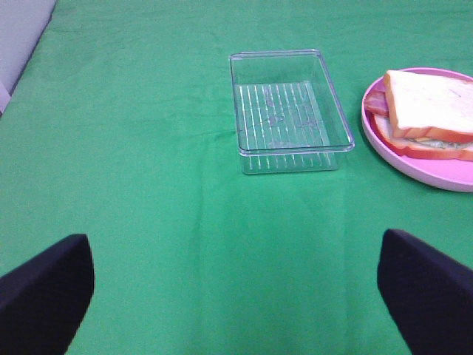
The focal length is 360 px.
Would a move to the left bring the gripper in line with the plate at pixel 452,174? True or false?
False
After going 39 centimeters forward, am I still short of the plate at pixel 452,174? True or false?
False
